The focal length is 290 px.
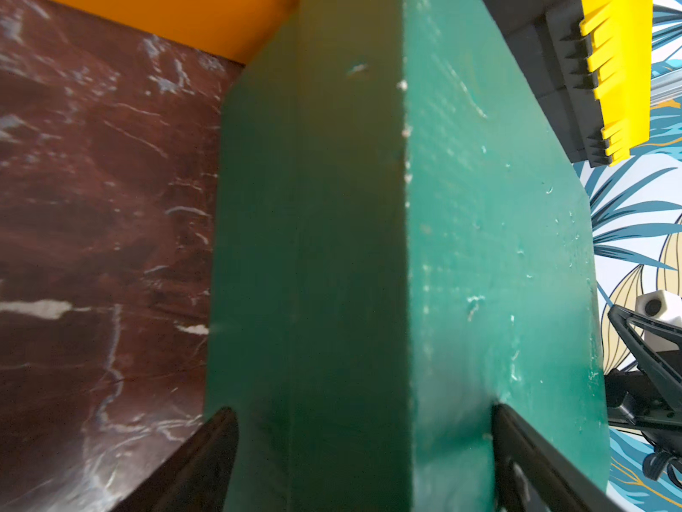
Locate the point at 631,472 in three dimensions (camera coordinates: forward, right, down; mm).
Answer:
(468, 515, 360)

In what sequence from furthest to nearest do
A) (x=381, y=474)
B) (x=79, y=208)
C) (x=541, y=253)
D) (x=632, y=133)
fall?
1. (x=632, y=133)
2. (x=541, y=253)
3. (x=79, y=208)
4. (x=381, y=474)

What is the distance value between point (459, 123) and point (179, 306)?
13.4 centimetres

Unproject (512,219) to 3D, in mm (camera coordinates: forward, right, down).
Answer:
(114, 72, -14)

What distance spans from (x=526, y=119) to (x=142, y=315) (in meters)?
0.201

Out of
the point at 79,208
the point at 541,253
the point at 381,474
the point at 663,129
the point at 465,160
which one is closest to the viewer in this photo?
the point at 381,474

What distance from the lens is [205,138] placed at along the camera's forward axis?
14.9cm

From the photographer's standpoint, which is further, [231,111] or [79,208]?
[231,111]

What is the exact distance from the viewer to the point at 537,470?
2.61 inches

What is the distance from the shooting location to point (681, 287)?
1.485 ft

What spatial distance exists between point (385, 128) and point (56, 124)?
4.89 inches

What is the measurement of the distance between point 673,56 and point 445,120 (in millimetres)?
736

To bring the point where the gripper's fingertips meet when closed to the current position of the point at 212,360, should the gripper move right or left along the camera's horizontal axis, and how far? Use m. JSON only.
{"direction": "left", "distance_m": 0.064}

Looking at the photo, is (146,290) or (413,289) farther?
(146,290)

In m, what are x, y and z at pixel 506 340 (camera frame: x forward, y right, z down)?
(0.100, 0.061, 0.029)

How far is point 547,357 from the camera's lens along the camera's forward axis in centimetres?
13.3

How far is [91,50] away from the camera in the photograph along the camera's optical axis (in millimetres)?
122

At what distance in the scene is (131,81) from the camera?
130mm

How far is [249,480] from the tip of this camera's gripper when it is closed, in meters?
0.043

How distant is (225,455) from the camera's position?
89 millimetres

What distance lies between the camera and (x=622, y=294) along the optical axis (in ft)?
1.671

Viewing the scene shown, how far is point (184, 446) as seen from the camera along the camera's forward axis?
0.079 meters

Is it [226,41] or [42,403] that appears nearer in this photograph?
[42,403]

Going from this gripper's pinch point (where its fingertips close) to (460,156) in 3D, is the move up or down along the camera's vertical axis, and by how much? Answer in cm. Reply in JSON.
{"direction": "up", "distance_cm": 7.9}

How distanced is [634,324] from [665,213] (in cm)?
44.6

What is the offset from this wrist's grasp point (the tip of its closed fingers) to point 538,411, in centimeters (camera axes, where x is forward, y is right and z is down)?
(2.2, 7.7, 1.3)

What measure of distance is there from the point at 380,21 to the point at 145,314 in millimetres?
133
